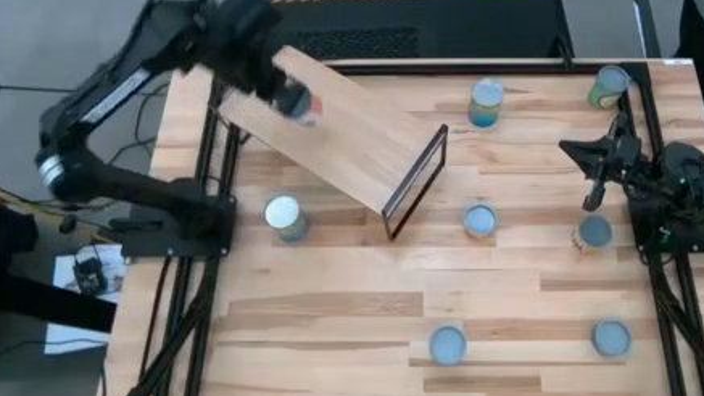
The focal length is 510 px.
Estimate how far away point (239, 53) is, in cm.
71.9
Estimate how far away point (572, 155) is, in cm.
90.4
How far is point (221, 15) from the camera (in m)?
0.671
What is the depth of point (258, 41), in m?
0.763
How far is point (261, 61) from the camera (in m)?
0.772
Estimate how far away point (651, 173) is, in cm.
85.9
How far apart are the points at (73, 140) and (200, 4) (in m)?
0.231
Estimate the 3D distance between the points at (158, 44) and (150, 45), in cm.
1.2
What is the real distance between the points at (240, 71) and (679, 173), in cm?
67.1
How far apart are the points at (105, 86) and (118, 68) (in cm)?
2.6
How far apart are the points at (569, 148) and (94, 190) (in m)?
0.734
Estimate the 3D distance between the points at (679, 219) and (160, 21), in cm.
86.5
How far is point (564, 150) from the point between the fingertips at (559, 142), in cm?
1.7
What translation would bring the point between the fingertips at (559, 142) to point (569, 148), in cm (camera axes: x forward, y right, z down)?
-1.4, 1.3, 1.1
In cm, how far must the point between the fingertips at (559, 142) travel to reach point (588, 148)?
5.1
